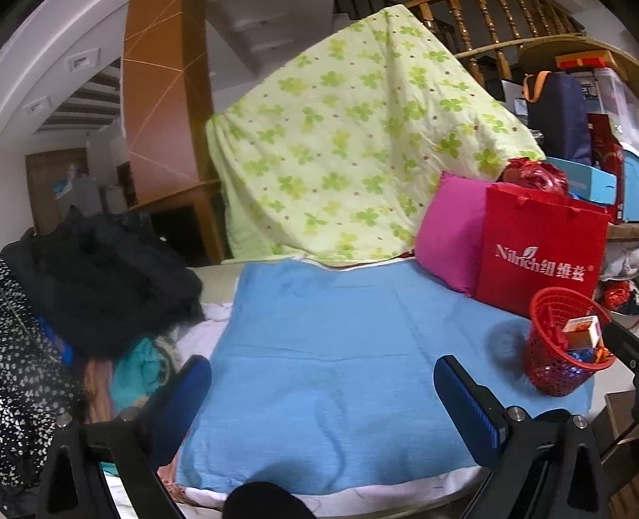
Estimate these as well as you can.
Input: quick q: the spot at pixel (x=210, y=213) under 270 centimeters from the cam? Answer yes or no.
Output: yes
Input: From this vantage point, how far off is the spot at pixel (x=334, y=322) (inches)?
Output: I'd estimate 28 inches.
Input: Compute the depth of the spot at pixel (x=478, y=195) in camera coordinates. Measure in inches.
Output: 28 inches.
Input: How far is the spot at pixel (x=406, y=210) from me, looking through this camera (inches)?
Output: 48 inches from the camera.
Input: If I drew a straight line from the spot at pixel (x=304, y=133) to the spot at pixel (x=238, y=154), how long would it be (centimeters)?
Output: It comes to 34 centimeters.
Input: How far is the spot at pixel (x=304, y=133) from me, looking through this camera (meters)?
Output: Close to 1.20 meters.
